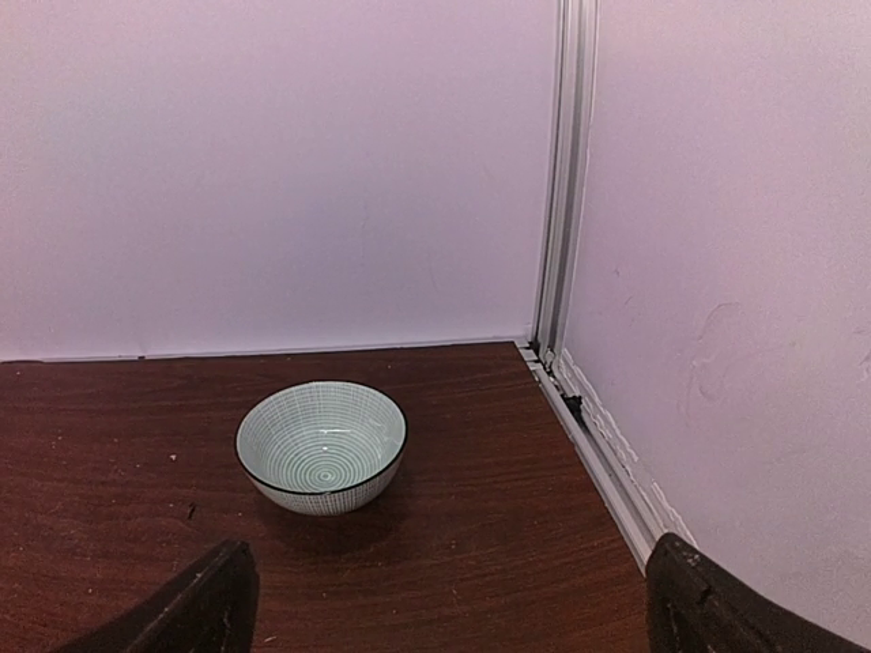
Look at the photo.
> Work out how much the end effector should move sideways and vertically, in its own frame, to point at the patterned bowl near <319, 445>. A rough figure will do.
4 in left and 5 in down.
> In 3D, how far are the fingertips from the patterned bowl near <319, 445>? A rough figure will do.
About 9 in.
